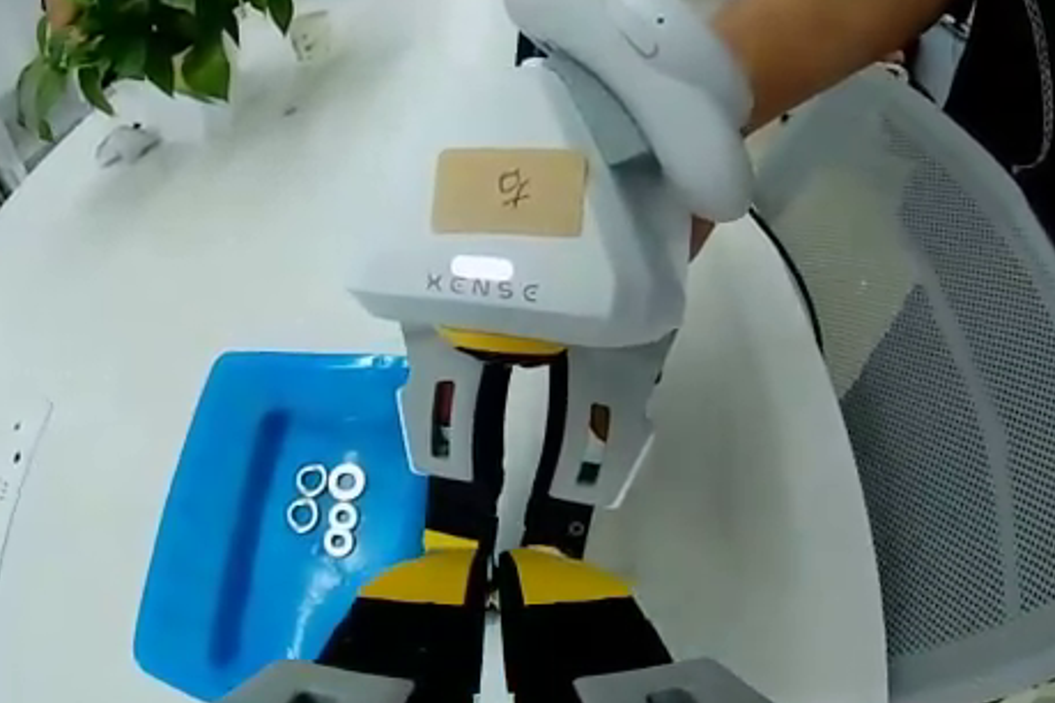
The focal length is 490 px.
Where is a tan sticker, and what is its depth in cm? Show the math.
Pixel: (518, 191)
Edge pixels: (435, 192), (584, 192)
Size in pixels = 584 - 435 = 149 px
Physical size ≈ 2.5 cm
Depth = focal length * physical size / size in pixels = 490 * 2.5 / 149 = 8.2 cm
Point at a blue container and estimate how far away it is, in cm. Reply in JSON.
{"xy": [242, 593], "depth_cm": 19.5}
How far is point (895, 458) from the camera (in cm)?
23.0
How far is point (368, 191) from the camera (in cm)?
39.5
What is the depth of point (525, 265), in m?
0.076
